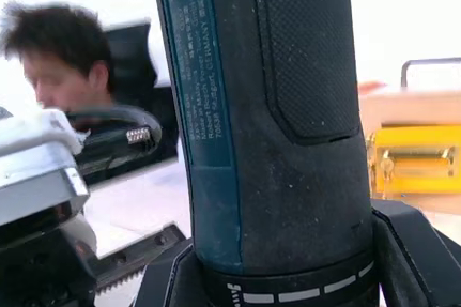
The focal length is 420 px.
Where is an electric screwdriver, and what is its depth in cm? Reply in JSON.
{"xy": [260, 37], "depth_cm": 6.7}
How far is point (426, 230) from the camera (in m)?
0.07
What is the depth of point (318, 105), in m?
0.07
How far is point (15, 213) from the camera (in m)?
0.11
